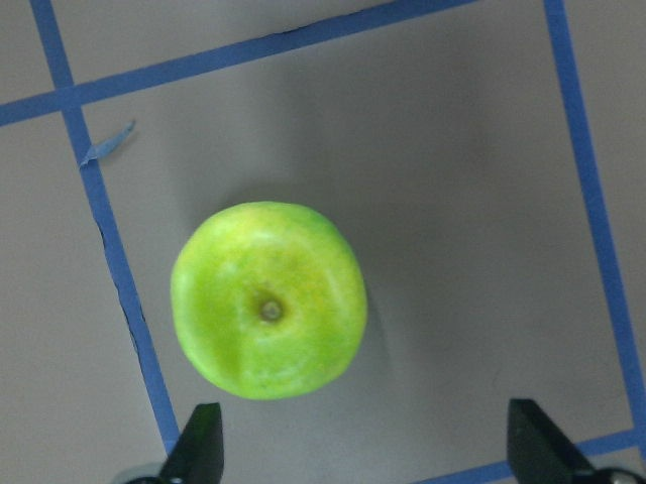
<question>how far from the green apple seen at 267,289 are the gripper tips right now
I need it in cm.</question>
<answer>That's about 5.6 centimetres.</answer>
